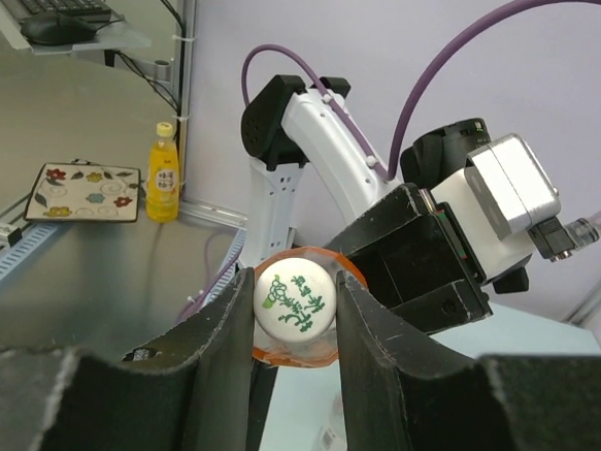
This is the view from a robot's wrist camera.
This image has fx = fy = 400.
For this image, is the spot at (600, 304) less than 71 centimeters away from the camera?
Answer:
no
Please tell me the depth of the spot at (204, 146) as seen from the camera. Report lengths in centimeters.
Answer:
It's 89.1 centimeters away.
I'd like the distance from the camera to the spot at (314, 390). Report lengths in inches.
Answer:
It's roughly 25.9 inches from the lens.
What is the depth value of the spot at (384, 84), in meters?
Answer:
About 0.757 meters.
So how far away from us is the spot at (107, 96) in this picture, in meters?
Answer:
Around 1.220 meters.
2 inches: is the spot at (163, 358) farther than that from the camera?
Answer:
yes
